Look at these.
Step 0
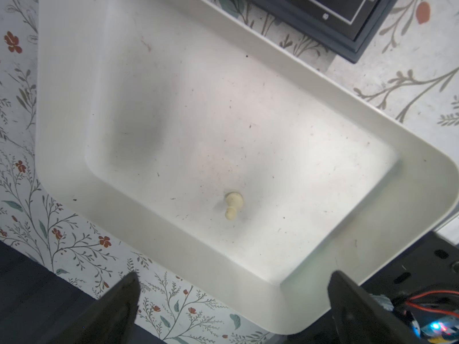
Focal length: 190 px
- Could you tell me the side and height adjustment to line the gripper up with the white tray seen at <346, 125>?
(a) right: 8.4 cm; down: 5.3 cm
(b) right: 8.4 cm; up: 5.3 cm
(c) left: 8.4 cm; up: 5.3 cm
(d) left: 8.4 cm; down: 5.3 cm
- b
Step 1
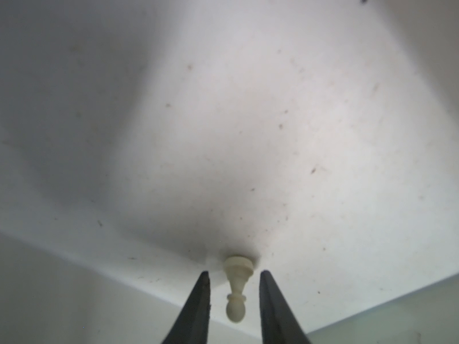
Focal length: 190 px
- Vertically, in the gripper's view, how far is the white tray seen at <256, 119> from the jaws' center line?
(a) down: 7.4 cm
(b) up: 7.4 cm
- b
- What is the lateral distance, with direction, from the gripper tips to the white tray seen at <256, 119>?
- Right: 0.8 cm.
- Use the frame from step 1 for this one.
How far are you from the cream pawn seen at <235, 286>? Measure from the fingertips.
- 0.2 cm.
